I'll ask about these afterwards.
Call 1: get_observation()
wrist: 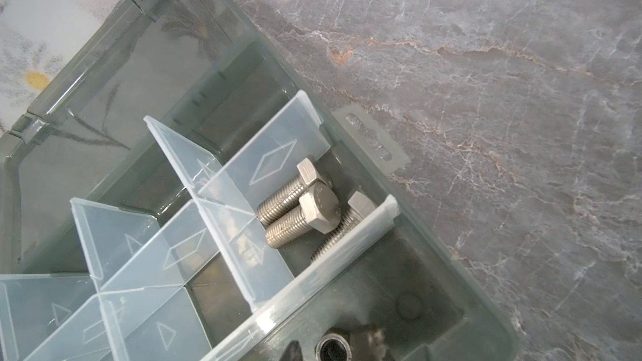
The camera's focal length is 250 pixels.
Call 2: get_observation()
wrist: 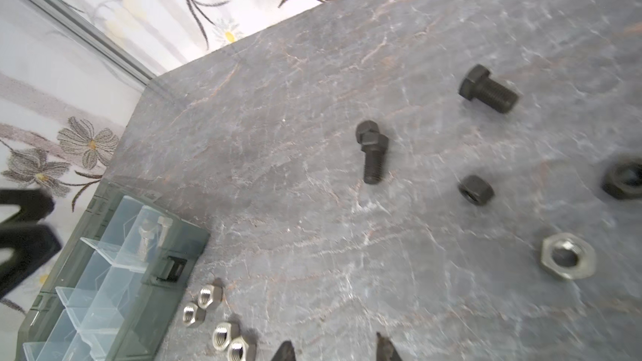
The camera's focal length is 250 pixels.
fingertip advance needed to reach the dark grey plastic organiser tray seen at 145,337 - 13.2cm
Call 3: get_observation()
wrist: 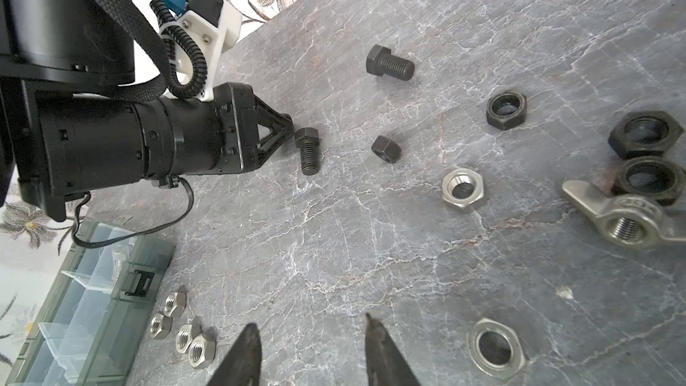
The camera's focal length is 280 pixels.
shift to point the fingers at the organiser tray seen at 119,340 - Left by 21.3cm, down by 20.7cm
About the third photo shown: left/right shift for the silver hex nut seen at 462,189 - Right by 10.1cm
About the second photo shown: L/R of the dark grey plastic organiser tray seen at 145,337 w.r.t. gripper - Left
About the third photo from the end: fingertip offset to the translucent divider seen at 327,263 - Left by 0.2cm, up by 1.8cm, forward by 2.8cm
